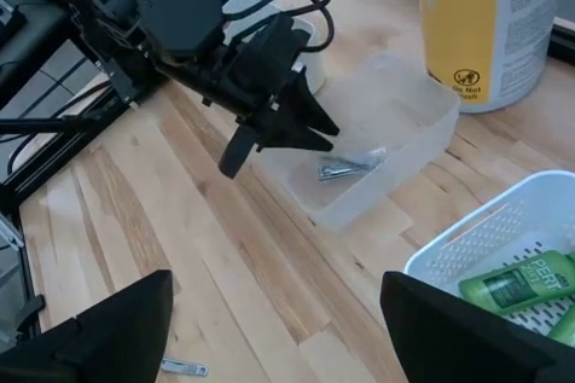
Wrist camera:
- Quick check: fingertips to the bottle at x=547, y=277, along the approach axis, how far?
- In the pointing direction, the distance still to close between the jaws and the bottle at x=547, y=277 is 17.6 cm.
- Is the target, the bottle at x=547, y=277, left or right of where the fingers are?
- In this image, the bottle at x=547, y=277 sits on the gripper's right.
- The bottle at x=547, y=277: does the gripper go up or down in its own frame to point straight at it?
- In the gripper's own frame, pointing straight at the bottle at x=547, y=277 requires the gripper to move down.
